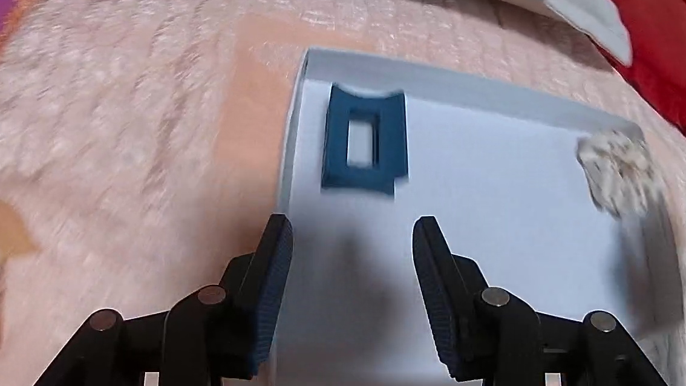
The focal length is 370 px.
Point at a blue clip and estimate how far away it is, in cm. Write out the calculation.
Position in the image: (383, 112)
Opposite edges: (326, 135), (406, 145)
Size in pixels = sqrt((406 - 326)^2 + (145 - 135)^2) = 81 px
True size: about 4.7 cm
Depth = focal length * true size / size in pixels = 370 * 4.7 / 81 = 21.5 cm
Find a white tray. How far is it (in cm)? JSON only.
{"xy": [494, 167], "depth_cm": 26.2}
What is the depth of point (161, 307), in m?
0.168
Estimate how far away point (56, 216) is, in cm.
17.4
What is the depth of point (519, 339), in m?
0.062
